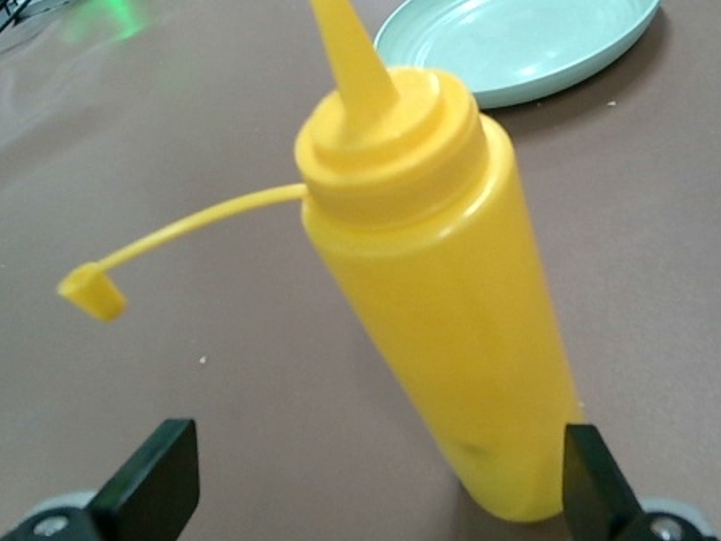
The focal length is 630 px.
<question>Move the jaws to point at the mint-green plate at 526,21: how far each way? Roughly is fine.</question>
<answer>Right by 0.08 metres, up by 0.16 metres.</answer>
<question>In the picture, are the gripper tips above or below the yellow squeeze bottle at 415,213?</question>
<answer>Below.</answer>
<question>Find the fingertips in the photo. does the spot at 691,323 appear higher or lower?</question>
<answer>Higher.</answer>
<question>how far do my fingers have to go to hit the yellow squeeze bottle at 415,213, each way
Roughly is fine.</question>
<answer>Right by 0.01 metres, up by 0.06 metres, back by 0.04 metres.</answer>
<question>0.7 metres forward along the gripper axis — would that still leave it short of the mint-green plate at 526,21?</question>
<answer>No.</answer>
